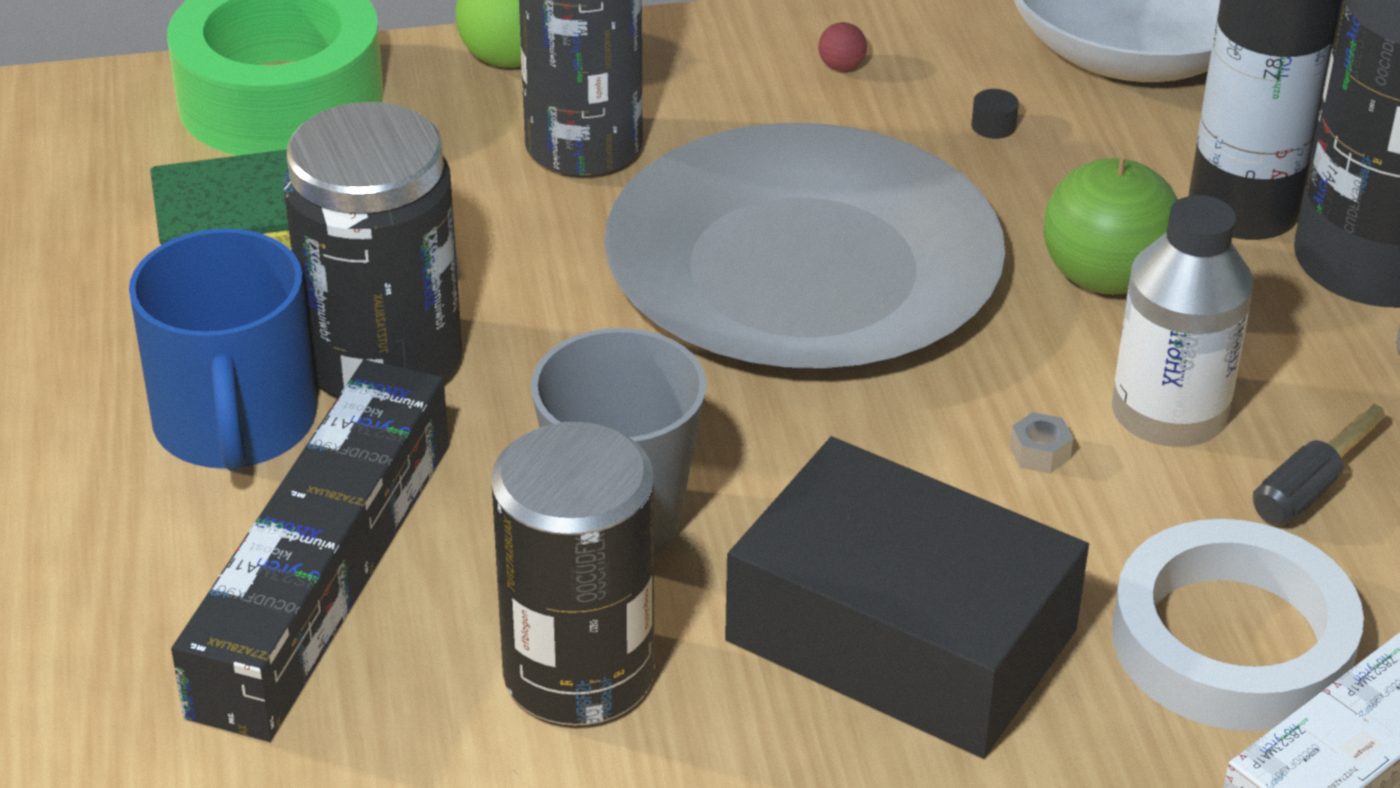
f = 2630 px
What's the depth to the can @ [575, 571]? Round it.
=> Approx. 42 in
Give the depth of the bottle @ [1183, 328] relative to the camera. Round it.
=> Approx. 48 in
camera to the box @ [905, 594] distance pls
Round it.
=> Approx. 44 in
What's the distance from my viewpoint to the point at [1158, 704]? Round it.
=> Approx. 45 in
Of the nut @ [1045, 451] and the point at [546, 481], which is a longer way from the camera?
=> The nut @ [1045, 451]
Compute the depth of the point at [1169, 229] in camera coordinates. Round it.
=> Approx. 48 in
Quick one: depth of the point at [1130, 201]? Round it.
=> Approx. 51 in
